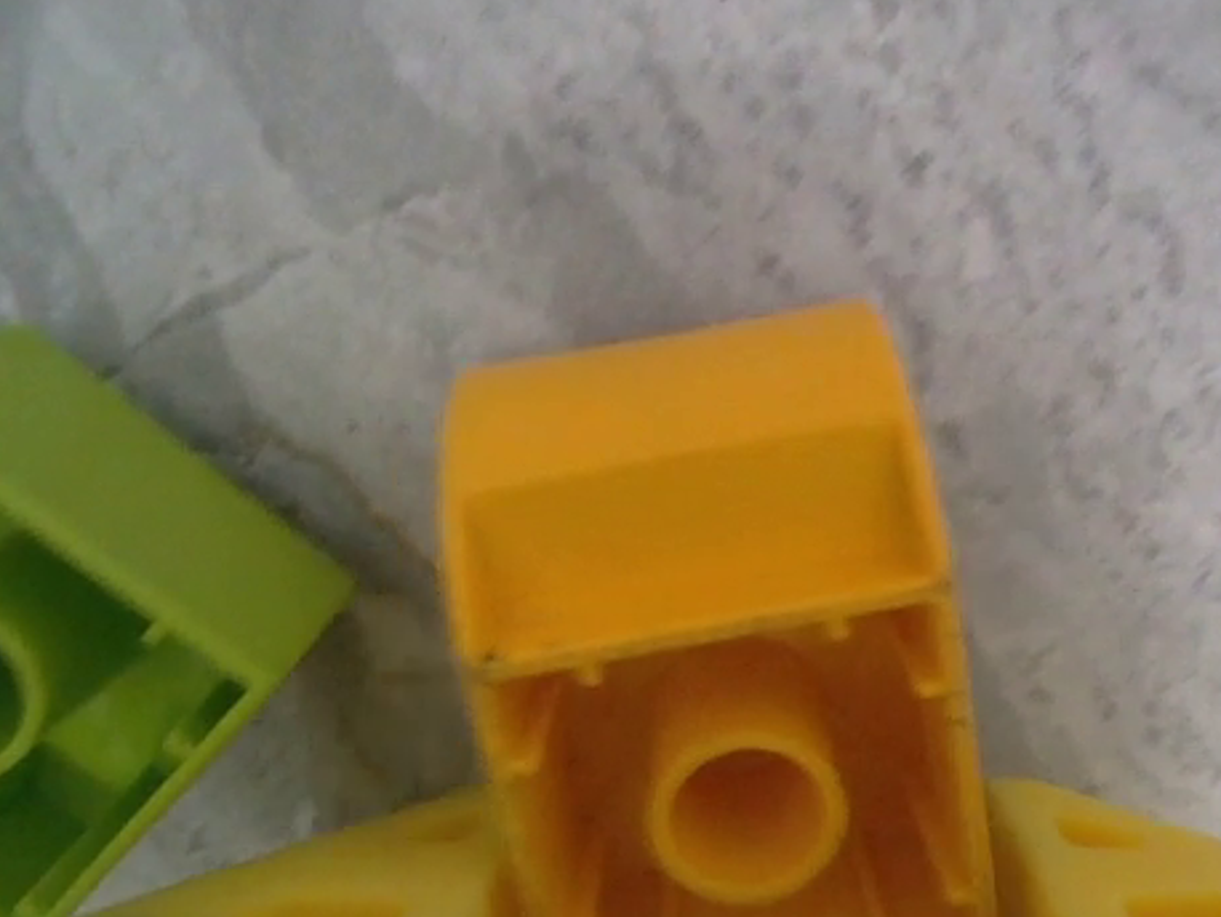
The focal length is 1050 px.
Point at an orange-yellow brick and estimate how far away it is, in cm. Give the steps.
Position in the image: (699, 603)
Edge pixels: (484, 752), (962, 668)
Span in pixels = sqrt((962 - 484)^2 + (752 - 668)^2) = 485 px
Actual span: about 3.0 cm
Depth = focal length * actual span / span in pixels = 1050 * 3.0 / 485 = 6.5 cm
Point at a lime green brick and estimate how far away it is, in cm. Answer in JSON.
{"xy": [49, 657], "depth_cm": 6.8}
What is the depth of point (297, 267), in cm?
8.2
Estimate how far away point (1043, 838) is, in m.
0.08
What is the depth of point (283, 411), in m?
0.08
